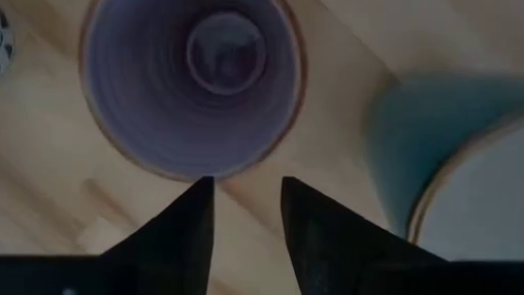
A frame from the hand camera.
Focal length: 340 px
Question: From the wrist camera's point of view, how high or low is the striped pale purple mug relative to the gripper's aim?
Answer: up 30 mm

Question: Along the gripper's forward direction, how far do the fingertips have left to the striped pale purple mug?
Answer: approximately 122 mm

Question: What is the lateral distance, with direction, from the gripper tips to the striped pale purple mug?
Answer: left 30 mm

